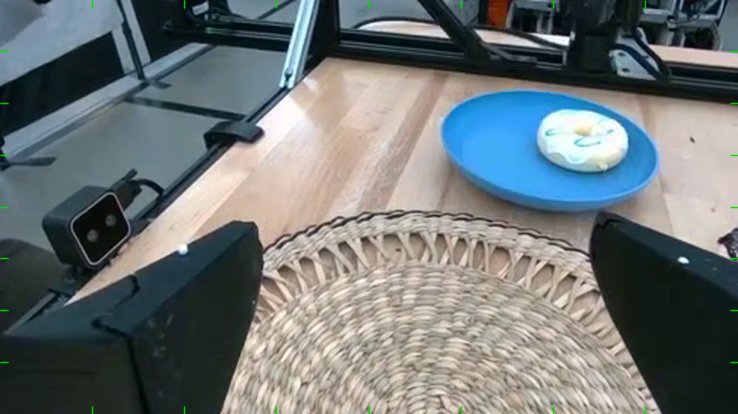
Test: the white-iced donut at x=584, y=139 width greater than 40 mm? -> Yep
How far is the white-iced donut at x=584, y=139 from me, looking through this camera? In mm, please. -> 439 mm
